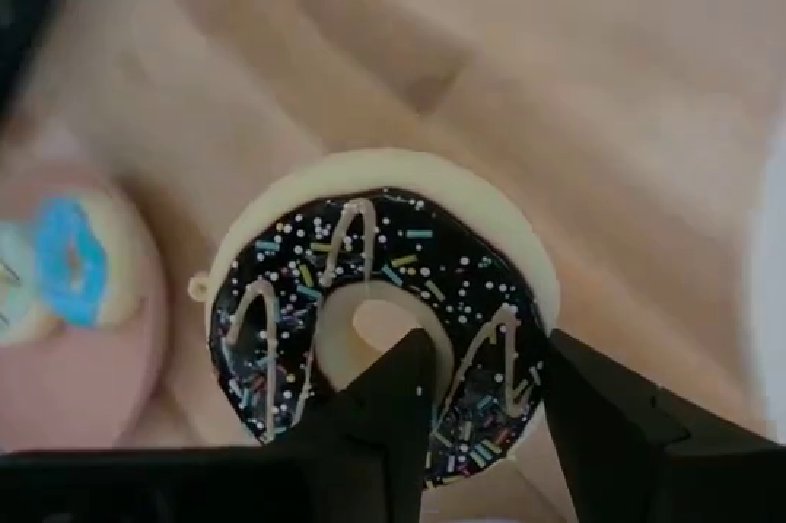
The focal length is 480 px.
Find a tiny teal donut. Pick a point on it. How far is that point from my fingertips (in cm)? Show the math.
Where the fingertips would meet: at (487, 350), depth ≈ 10.9 cm
Tiny teal donut: at (70, 289), depth ≈ 26.7 cm
Forward = object depth - fingertip depth = 26.7 - 10.9 = 15.8 cm
Right of the fingertips ≈ -22.0 cm
Down from the fingertips ≈ -0.7 cm
Distance = √(forward² + right² + down²) = √(15.8² + (-22.0)² + (-0.7)²) = 27.1 cm
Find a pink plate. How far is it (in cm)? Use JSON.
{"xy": [64, 386], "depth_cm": 31.2}
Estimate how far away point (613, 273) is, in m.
0.19
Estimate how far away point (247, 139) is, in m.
0.26
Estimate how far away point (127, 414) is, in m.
0.27
